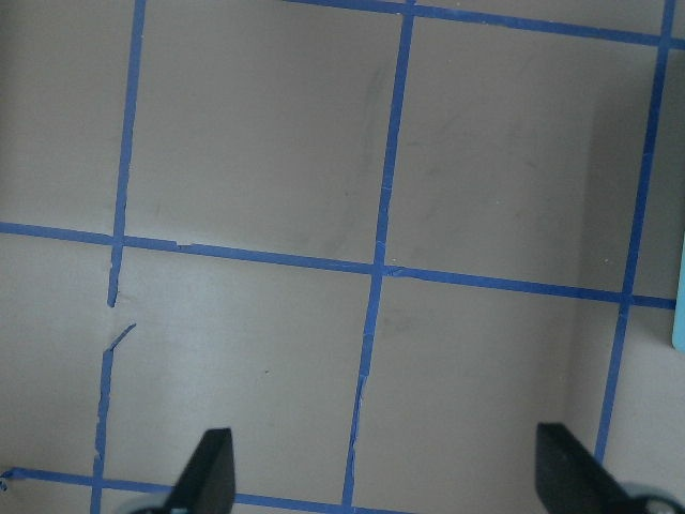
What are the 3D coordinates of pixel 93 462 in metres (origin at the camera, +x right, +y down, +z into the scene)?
(-0.251, 0.205, 0.483)

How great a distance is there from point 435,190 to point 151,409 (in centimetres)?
34.5

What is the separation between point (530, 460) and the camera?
19.09 inches

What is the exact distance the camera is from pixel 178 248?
0.47 metres

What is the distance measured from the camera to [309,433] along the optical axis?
482mm

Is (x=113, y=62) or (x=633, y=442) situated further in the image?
(x=633, y=442)

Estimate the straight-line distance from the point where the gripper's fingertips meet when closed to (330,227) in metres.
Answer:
0.32

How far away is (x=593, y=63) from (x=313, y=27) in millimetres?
260

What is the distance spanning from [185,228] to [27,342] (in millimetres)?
190

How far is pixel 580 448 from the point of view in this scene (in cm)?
12.8

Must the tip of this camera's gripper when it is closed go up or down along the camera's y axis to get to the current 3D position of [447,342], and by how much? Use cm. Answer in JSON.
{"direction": "down", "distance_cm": 2.5}

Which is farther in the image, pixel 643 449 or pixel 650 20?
pixel 643 449

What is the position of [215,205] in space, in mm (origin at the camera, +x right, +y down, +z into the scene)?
(-125, -46, 464)

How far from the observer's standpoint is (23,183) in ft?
1.51

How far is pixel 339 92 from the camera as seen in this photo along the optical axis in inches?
17.93

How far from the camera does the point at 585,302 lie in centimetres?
47.2

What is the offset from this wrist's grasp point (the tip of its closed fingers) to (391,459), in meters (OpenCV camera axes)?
(0.031, 0.142, 0.325)

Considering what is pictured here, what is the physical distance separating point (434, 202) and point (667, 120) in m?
0.23

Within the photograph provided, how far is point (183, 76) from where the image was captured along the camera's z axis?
454 millimetres

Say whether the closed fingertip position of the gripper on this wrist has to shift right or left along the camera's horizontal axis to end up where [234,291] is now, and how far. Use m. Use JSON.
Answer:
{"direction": "left", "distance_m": 0.119}

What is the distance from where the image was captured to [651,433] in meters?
0.48

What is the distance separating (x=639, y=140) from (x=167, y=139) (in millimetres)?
439

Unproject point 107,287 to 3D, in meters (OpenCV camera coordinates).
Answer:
(-0.229, 0.032, 0.469)

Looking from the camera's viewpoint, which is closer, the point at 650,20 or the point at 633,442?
the point at 650,20

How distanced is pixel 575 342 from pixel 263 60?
0.40 meters
